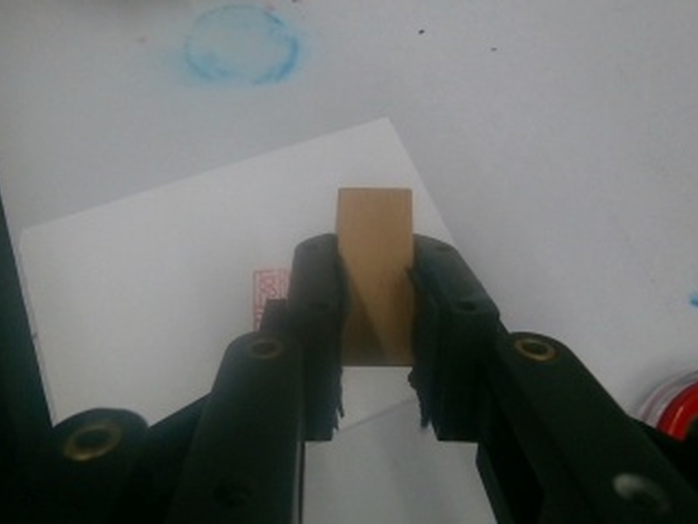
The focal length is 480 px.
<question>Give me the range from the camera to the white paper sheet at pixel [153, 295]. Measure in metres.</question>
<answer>It's about 0.160 metres away.</answer>
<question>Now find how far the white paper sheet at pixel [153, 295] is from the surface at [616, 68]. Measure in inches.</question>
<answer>Looks like 8.7 inches.</answer>
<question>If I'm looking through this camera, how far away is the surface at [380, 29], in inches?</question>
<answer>About 8.3 inches from the camera.</answer>
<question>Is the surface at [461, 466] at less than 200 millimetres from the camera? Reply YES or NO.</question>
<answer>YES</answer>
